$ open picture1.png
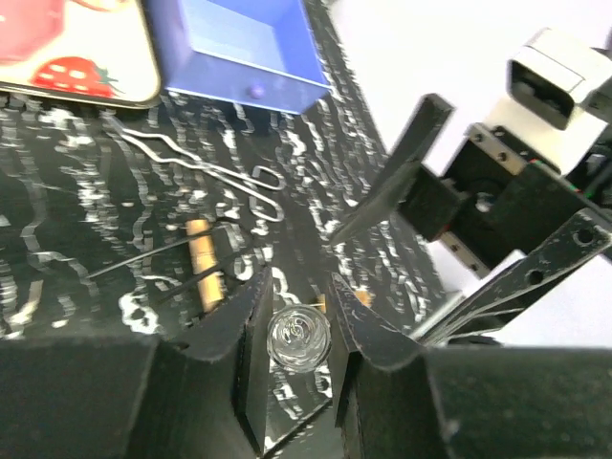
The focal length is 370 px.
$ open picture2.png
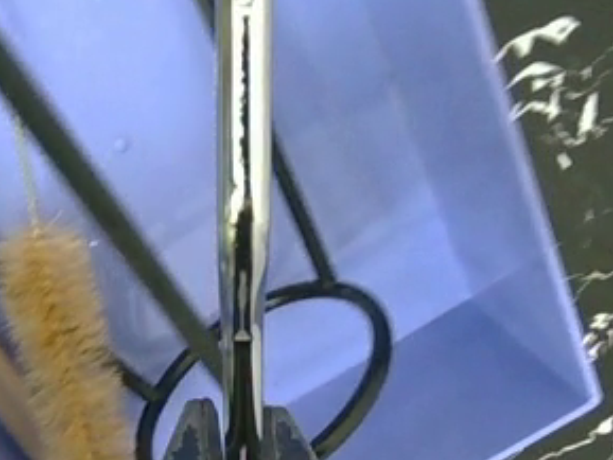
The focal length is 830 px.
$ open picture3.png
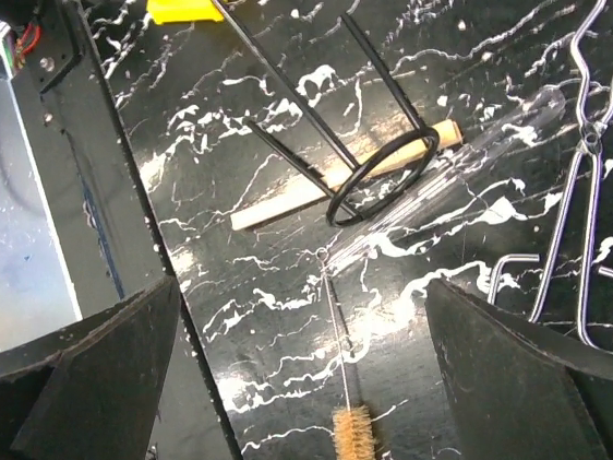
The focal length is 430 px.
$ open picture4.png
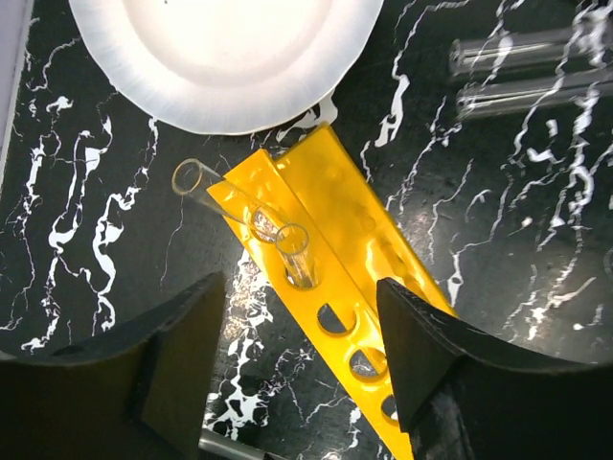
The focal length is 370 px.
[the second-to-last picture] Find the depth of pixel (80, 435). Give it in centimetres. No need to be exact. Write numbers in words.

Eight centimetres.

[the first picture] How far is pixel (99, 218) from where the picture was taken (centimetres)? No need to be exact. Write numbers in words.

Thirty-five centimetres.

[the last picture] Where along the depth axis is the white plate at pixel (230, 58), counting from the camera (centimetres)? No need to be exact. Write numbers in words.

Twenty-six centimetres.

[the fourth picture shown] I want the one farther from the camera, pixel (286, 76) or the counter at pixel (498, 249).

The counter at pixel (498, 249).

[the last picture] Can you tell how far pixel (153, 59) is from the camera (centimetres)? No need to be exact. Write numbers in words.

Twenty-five centimetres.

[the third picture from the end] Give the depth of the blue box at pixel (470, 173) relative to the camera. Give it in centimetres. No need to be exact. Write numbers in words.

Twenty-three centimetres.

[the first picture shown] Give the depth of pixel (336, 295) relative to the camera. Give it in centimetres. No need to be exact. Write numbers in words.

Twelve centimetres.

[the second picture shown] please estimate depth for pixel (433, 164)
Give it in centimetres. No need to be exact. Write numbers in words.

Twenty-six centimetres.

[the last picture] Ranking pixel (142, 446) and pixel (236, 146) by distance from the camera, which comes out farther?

Pixel (236, 146).

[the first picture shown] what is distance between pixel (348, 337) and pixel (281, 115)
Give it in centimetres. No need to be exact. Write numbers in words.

Fifty-four centimetres.

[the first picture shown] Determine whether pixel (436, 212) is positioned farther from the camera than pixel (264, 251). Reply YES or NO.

NO.

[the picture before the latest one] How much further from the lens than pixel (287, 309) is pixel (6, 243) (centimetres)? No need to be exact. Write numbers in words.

Sixteen centimetres.

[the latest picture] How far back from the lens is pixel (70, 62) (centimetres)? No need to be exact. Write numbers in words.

Twenty-nine centimetres.

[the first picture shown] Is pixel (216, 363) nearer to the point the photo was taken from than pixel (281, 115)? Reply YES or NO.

YES.

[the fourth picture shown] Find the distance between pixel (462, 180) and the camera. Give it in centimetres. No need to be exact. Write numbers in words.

Twenty-seven centimetres.

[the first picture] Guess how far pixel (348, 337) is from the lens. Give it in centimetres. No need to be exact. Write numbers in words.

Eight centimetres.

